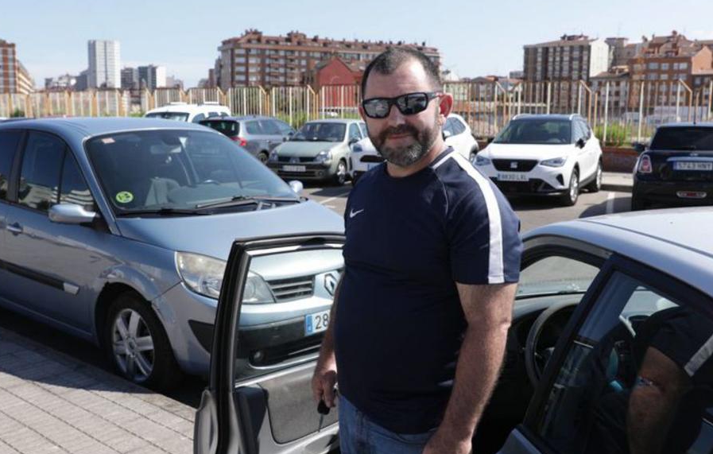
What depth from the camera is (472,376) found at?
1839 millimetres

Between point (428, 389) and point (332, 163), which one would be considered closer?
point (428, 389)

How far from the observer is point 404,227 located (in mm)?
1936

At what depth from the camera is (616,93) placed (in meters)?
22.1

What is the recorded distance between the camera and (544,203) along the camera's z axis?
1511cm

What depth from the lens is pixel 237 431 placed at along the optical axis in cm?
240

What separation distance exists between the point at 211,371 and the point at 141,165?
10.7 ft

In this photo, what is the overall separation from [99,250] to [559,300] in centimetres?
310

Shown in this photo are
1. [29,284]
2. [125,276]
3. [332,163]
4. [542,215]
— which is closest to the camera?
[125,276]

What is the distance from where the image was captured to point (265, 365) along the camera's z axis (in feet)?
8.54

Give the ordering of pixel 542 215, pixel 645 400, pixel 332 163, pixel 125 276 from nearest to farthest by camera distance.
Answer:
pixel 645 400 → pixel 125 276 → pixel 542 215 → pixel 332 163

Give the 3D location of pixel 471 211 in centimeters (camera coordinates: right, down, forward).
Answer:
(27, -4, 185)

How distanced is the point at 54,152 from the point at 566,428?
4731 millimetres

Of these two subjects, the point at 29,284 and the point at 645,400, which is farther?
the point at 29,284

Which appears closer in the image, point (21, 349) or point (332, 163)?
point (21, 349)

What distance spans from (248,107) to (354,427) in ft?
105

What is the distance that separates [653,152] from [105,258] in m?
10.4

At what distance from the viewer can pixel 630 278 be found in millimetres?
1784

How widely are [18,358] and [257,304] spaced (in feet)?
11.1

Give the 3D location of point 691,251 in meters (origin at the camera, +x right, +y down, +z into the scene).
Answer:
(0.71, 0.05, 1.67)

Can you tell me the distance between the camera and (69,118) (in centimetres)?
607

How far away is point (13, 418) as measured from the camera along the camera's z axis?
168 inches

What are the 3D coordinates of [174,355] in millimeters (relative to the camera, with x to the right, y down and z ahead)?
(-1090, 766, 4706)
